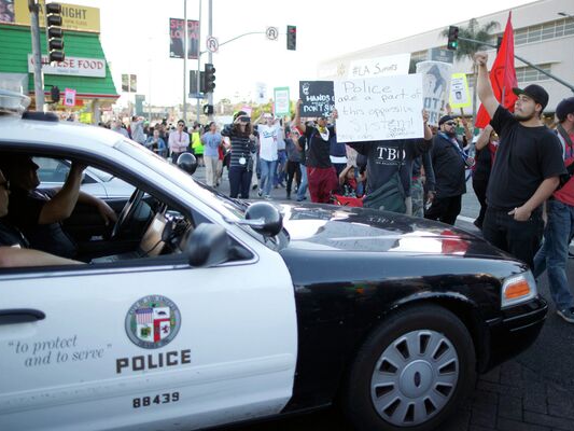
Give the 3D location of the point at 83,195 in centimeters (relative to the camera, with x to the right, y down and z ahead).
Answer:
(-146, -14, 373)

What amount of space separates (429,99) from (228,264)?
4.48m

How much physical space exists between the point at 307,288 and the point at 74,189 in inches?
59.6

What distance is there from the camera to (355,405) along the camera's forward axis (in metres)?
2.45

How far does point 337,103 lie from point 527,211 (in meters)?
2.02

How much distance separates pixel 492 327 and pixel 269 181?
9856 millimetres

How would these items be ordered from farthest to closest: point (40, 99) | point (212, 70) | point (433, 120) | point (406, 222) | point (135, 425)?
1. point (212, 70)
2. point (40, 99)
3. point (433, 120)
4. point (406, 222)
5. point (135, 425)

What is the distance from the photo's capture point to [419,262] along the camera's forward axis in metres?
2.52

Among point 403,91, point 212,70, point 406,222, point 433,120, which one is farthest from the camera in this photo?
point 212,70

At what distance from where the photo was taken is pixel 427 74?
5907 mm

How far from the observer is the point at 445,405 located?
2.64 meters

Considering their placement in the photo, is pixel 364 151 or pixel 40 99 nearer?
pixel 364 151

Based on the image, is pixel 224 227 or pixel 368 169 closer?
pixel 224 227

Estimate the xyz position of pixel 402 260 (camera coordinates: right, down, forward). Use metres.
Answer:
(0.56, 0.22, 2.50)

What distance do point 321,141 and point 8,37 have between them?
22691 millimetres

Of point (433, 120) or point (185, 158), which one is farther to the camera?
point (433, 120)

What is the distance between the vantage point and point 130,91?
4597 centimetres

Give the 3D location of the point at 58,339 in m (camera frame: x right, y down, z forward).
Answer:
(-0.84, 0.46, 1.92)

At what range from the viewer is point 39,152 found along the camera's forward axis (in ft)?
6.85

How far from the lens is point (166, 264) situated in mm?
2113

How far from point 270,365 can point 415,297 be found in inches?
30.0

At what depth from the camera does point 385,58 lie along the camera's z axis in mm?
5334

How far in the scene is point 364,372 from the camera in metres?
2.42
